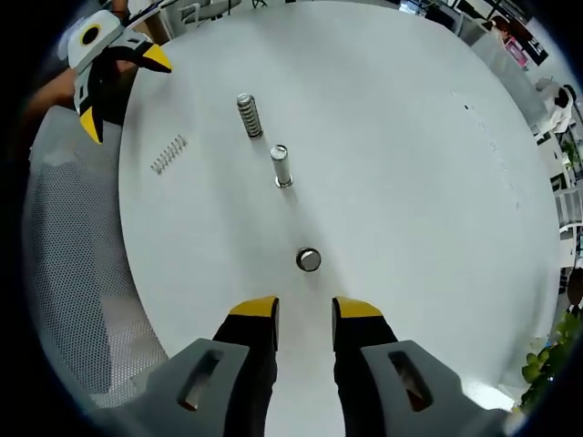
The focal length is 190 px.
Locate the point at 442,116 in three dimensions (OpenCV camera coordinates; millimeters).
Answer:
(213, -145, 199)

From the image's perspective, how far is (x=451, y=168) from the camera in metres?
0.181

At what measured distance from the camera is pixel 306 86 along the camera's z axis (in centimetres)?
19.8

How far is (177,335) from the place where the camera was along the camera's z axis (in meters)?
0.142

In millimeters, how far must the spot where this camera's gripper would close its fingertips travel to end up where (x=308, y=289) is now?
30

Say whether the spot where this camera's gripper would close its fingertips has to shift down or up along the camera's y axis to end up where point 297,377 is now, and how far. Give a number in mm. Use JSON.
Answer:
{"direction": "down", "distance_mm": 96}

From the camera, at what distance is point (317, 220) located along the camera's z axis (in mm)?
167

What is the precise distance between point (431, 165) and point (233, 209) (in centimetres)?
22.0

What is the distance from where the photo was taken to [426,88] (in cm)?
21.0

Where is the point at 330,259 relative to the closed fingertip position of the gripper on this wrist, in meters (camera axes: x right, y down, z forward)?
(0.023, -0.024, 0.035)

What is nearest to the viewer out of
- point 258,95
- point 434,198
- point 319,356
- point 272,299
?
point 272,299

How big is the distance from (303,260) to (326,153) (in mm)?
103

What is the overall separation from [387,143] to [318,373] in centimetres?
24.8

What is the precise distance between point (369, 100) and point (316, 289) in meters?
0.220

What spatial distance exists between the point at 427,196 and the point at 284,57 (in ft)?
0.869

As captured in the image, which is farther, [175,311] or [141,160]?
[141,160]

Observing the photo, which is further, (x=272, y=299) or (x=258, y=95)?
(x=258, y=95)

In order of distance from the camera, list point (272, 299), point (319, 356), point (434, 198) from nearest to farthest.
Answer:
point (272, 299) → point (319, 356) → point (434, 198)

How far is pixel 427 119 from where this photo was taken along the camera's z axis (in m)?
0.195

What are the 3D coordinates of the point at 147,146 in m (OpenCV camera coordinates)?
(-0.198, -0.090, 0.182)

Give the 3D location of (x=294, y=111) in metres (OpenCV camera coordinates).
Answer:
(-0.004, -0.113, 0.189)

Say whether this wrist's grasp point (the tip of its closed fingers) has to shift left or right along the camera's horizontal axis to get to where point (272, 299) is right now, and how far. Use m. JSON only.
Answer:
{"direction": "left", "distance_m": 0.019}

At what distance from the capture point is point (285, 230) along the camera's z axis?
0.165 metres

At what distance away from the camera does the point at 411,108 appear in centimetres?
19.7

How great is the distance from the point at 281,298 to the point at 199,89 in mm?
277

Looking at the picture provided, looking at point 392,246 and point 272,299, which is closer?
point 272,299

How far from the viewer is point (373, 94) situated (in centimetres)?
19.9
